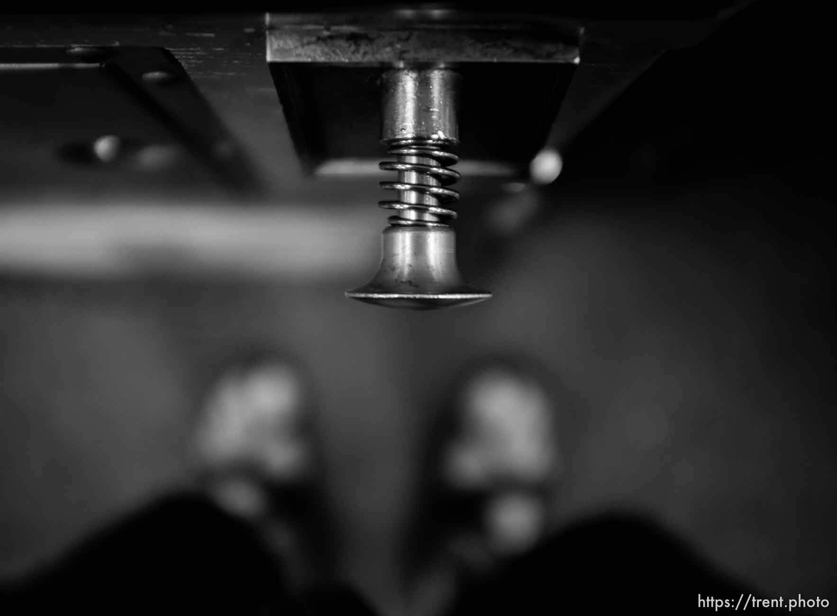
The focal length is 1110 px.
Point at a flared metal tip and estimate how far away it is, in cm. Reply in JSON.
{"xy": [418, 299], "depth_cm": 23.0}
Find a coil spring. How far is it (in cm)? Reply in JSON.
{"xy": [421, 182], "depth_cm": 23.9}
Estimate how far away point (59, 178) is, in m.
0.306
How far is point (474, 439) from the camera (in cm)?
30.5
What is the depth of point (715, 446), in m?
0.308
